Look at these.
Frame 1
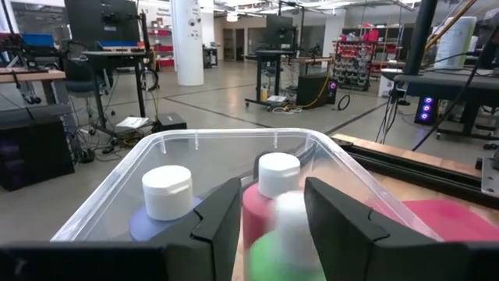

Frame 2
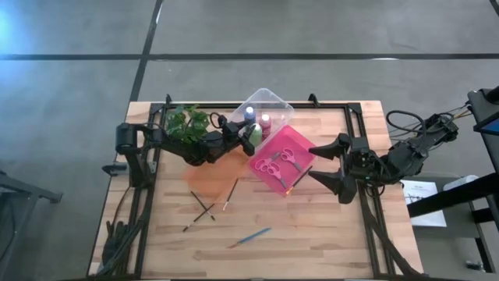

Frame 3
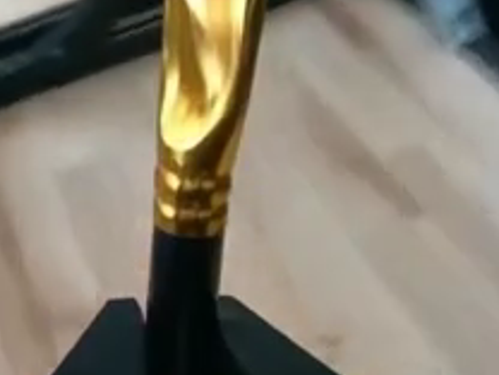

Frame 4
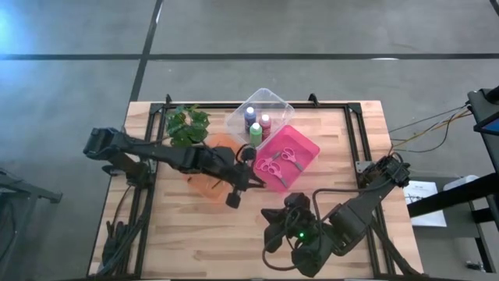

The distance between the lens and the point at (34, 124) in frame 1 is 2.17 m.
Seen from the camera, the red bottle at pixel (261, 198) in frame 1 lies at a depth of 0.16 m.
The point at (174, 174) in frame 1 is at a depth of 0.15 m.
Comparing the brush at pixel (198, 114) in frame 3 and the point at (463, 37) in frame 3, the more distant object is the point at (463, 37) in frame 3.
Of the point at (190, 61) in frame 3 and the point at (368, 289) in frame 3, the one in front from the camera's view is the point at (190, 61) in frame 3.
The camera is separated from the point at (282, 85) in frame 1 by 5.10 m.
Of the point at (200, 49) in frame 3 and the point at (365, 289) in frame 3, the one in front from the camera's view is the point at (200, 49) in frame 3.
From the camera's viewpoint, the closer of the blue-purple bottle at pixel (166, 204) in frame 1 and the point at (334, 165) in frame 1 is the blue-purple bottle at pixel (166, 204) in frame 1.
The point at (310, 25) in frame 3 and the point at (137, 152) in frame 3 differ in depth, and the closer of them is the point at (137, 152) in frame 3.
